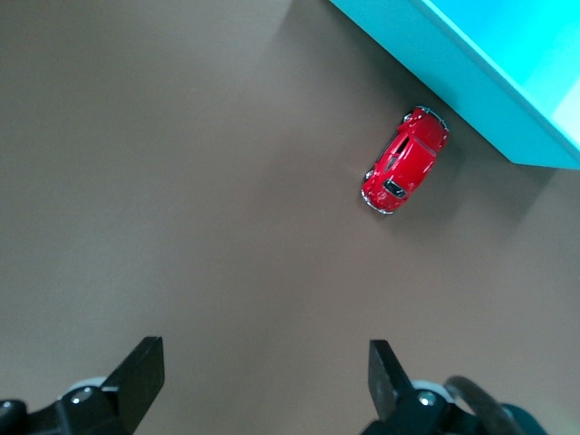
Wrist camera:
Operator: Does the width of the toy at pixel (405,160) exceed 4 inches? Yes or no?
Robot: No.
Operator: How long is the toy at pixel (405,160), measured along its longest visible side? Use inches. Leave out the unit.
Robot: 4.4
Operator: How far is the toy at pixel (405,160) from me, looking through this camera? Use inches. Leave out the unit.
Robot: 13.1
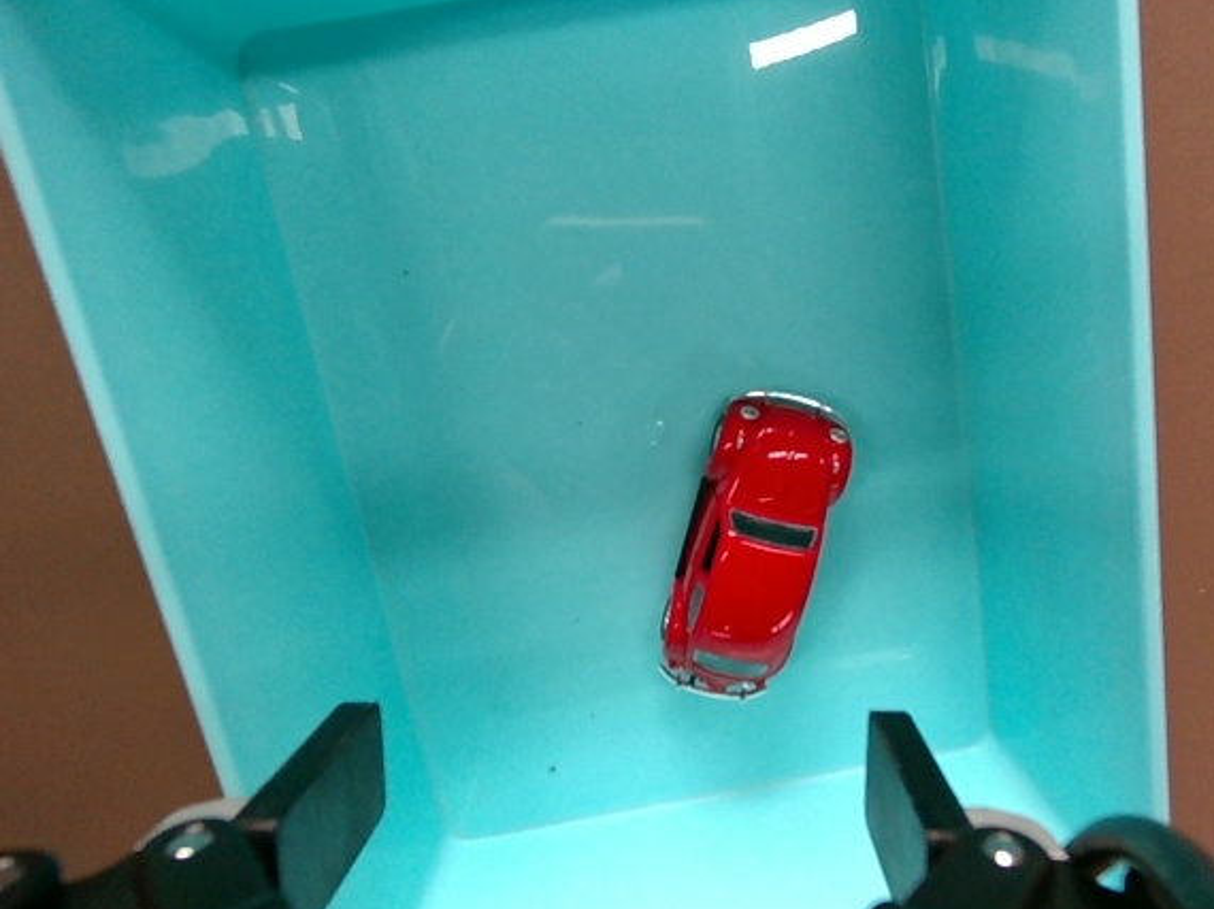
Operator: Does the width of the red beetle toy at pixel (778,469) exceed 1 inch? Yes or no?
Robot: Yes.
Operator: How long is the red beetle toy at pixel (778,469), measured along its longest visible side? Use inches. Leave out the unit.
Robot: 4.3
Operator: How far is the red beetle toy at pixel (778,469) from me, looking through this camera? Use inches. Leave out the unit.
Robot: 10.8
